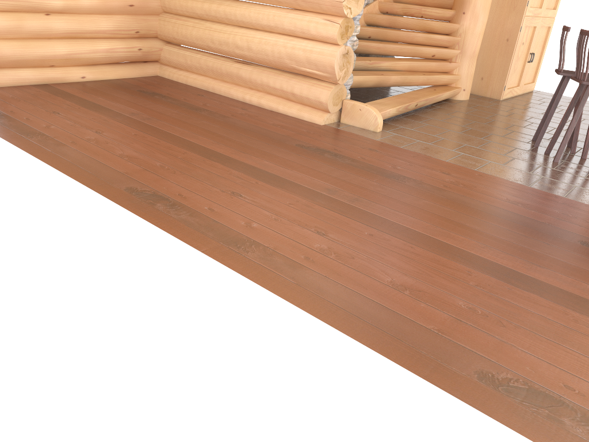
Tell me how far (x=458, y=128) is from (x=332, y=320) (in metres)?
4.64

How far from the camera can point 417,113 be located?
22.8 ft

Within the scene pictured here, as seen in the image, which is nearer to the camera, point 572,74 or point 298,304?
point 298,304

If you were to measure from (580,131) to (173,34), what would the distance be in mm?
5764

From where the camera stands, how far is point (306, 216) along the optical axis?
141 inches

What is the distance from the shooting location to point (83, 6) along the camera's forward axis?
20.8ft

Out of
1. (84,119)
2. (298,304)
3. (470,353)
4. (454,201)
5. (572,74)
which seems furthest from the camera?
(572,74)

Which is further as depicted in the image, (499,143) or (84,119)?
(499,143)

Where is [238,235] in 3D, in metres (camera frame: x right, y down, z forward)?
(-0.35, 0.09, 3.22)

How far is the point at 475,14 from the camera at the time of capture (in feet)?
25.3

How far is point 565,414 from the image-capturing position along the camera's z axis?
2.09m

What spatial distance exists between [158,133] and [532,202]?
11.4ft

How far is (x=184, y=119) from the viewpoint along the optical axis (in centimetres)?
552

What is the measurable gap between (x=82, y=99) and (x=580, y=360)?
5491 mm

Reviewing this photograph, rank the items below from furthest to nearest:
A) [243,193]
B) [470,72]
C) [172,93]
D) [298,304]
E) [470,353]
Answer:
[470,72] > [172,93] > [243,193] > [298,304] > [470,353]

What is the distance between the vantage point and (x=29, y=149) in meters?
4.21

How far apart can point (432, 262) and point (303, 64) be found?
3.45 metres

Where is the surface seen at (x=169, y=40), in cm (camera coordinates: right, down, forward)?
(-178, -258, 729)

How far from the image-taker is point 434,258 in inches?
126

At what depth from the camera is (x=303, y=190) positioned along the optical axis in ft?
13.1

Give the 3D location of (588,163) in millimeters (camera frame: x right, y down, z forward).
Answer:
(3191, -622, 5543)

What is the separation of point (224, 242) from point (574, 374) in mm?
1960
